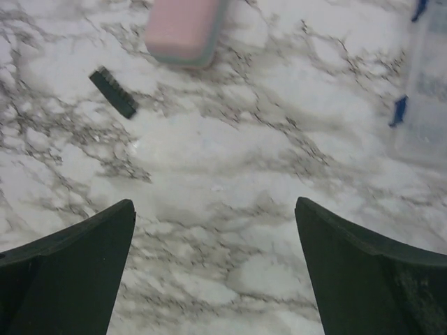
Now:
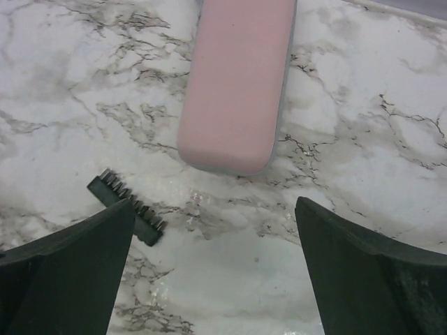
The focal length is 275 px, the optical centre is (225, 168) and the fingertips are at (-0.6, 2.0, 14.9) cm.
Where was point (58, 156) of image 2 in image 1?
[72, 58]
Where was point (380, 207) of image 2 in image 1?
[292, 101]
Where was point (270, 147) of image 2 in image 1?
[204, 37]
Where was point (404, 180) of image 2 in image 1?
[313, 82]
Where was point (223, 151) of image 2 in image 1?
[171, 41]
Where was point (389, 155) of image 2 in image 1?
[303, 64]
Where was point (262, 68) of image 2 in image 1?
out of view
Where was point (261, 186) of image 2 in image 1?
[207, 83]
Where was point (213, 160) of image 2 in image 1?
[166, 48]
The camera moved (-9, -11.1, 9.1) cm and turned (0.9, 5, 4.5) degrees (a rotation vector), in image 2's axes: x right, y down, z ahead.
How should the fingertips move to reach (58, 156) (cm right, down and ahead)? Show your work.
Same point in image 1: (72, 58)
Lens distortion: small
Corrected for the turn = (72, 58) rotated by (-0.9, -5, -4.5) degrees = (31, 71)
Shift in y = 71 - 156 = -85 px
Pixels from centre = 71 - 168 = -97 px
Depth = (focal length * move down - pixels from centre * move ahead) / shift = (275 * (-11.1) - (-97) * 9.1) / (-85) = (-3052.5 - (-882.7)) / (-85) = -2169.8 / (-85) = 25.5 cm
Right of the camera: about -15.7 cm
Down from the camera: about -1.2 cm
From the fingertips = (right, down, depth) - fingertips = (-15.7, -1.2, 25.5) - (-0.6, 2.0, 14.9) = (-15.1, -3.2, 10.6) cm
If I closed now, would that point be between the fingertips? no
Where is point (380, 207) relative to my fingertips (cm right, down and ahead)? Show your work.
Same point in image 1: (292, 101)
Lens distortion: small
Corrected for the turn = (292, 101) rotated by (-0.9, -5, -4.5) degrees = (262, 103)
Shift in x = 262 - 380 = -118 px
Pixels from centre = 262 - 225 = 37 px
Depth = (focal length * move right - pixels from centre * move ahead) / shift = (275 * (-9) - 37 * 9.1) / (-118) = (-2475 - 336.7) / (-118) = -2811.7 / (-118) = 23.8 cm
Right of the camera = (x - centre x) * depth / focal length = (380 - 225) * 23.8 / 275 = 13.4 cm
Down from the camera = (y - centre y) * depth / focal length = (207 - 168) * 23.8 / 275 = 3.4 cm
From the fingertips = (right, down, depth) - fingertips = (13.4, 3.4, 23.8) - (-0.6, 2.0, 14.9) = (14.0, 1.4, 8.9) cm
If I closed now, would that point be between the fingertips? no
